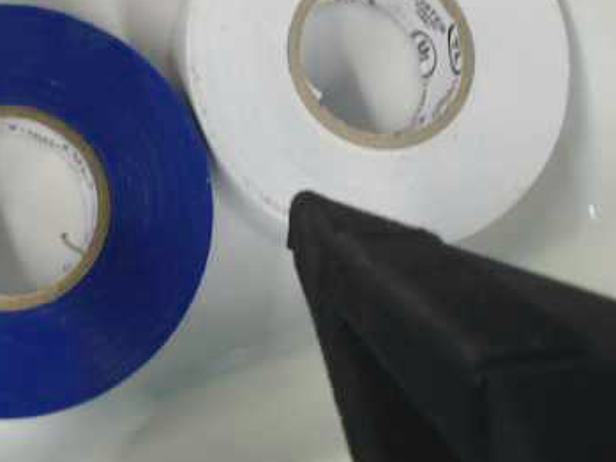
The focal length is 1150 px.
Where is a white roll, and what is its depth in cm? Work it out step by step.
Pixel: (237, 59)
Edges: (184, 40), (570, 60)
Span in pixels = sqrt((570 - 184)^2 + (60 - 40)^2) = 387 px
Actual span ≈ 7.8 cm
Depth = focal length * actual span / span in pixels = 1150 * 7.8 / 387 = 23.2 cm
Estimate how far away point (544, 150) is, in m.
0.225
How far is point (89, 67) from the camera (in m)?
0.209
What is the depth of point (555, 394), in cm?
8.5
